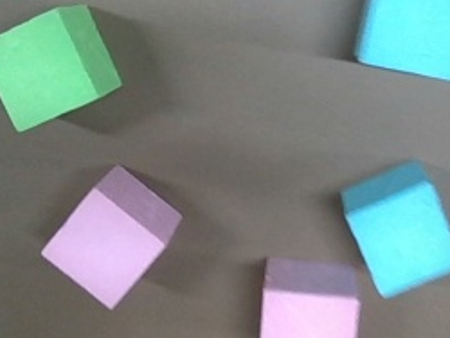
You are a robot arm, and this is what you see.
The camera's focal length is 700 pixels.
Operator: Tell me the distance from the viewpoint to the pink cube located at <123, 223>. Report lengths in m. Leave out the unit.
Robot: 0.447
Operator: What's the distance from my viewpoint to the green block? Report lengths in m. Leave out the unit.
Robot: 0.427
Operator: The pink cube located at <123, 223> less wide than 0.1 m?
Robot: Yes.
